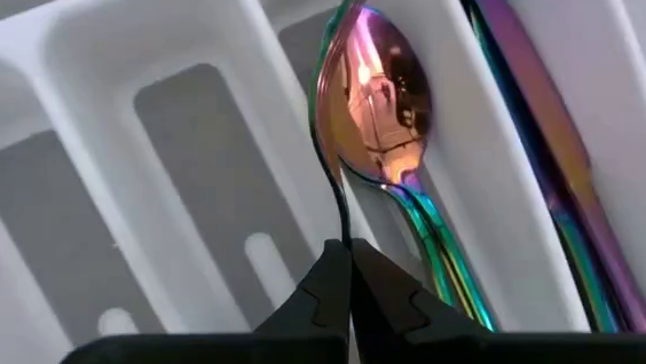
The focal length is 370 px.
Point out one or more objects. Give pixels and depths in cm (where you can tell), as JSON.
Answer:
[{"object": "coppery spoon", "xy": [383, 94], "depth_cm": 13.2}, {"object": "slim fork", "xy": [335, 157]}]

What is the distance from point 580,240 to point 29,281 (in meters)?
0.20

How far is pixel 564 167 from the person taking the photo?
0.15 meters

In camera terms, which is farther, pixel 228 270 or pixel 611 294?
pixel 611 294

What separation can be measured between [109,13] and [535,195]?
0.472 ft

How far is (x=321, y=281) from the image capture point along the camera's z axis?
7.7 centimetres

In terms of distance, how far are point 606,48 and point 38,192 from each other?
0.22m

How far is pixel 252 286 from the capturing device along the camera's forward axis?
132 mm

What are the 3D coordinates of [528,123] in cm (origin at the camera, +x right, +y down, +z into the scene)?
(8.1, -2.3, 14.9)

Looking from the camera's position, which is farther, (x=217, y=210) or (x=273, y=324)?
(x=217, y=210)

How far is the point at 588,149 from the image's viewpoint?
0.16 meters

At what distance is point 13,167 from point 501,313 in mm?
184

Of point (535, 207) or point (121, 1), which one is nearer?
point (121, 1)

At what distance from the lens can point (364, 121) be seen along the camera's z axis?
0.13 metres

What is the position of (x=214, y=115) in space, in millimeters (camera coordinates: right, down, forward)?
(-38, -24, 130)

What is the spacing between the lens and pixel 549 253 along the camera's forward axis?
0.437ft

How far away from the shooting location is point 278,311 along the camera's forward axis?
6.4 cm

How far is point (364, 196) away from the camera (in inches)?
5.39
